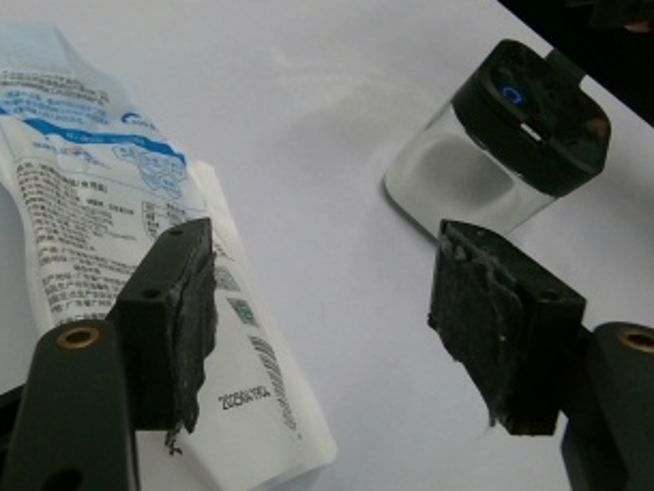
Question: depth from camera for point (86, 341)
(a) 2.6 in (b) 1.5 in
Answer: a

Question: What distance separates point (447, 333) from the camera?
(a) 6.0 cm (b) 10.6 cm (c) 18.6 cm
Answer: b

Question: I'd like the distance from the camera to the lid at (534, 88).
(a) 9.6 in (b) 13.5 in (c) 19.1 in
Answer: a

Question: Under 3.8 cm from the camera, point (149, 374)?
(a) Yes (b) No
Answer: b

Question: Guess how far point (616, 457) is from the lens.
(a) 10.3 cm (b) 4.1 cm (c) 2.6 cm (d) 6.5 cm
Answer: d

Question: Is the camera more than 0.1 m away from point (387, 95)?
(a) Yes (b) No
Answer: a

